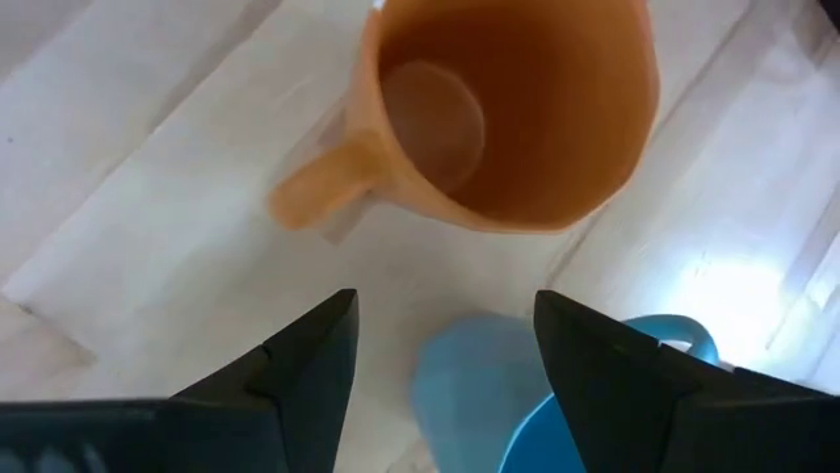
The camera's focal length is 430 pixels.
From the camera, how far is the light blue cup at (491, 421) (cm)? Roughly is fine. About 13 cm.
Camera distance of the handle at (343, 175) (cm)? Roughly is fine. It's 11 cm away.
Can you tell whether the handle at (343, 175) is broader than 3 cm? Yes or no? No
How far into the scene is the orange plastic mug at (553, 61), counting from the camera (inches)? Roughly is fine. I'd say 6 in.
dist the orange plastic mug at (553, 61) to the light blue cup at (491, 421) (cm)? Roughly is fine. Approximately 12 cm.
